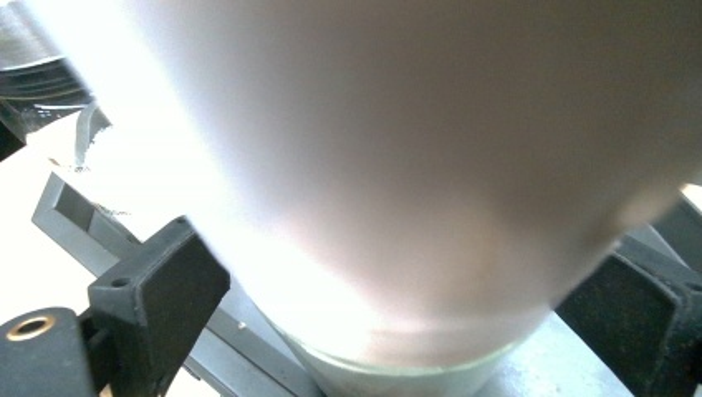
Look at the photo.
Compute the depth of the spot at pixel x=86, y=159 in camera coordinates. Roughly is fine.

12 cm.

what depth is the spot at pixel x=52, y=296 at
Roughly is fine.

28 cm.

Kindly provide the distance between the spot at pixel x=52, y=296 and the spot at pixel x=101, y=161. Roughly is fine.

24 cm.

